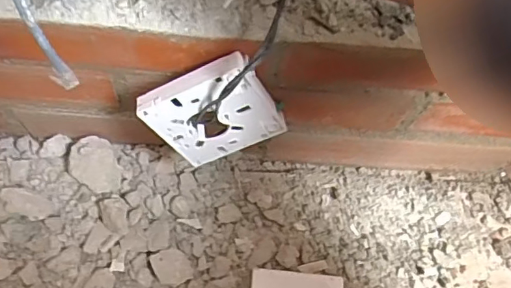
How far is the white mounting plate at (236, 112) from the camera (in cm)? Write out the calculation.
Edge pixels: (157, 136), (264, 86)
Physical size ≈ 9.0 cm
Apparent size = √((264 - 157)² + (136 - 86)²) = 118 px
Focal length ≈ 510 px
Distance from the camera = focal length × physical size / apparent size = 510 × 9.0 / 118 = 38.9 cm
